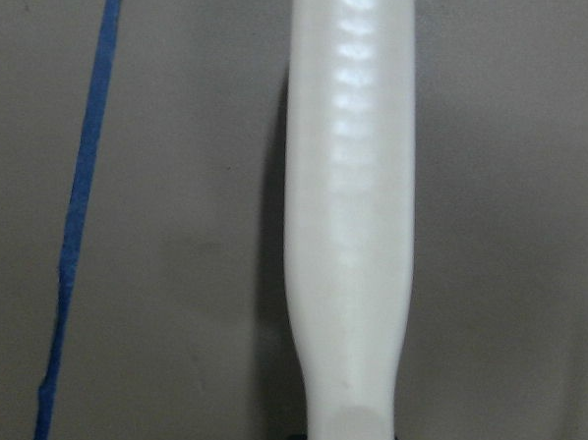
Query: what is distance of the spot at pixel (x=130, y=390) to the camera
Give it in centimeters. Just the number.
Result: 23.9
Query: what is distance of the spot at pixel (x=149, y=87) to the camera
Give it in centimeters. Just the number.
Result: 23.8
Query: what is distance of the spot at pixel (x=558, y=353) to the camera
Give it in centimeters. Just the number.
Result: 22.9
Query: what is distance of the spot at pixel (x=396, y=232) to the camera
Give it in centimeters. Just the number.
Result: 13.6
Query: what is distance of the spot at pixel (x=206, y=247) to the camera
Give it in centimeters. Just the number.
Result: 23.7
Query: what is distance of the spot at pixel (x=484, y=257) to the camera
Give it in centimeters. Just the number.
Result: 23.0
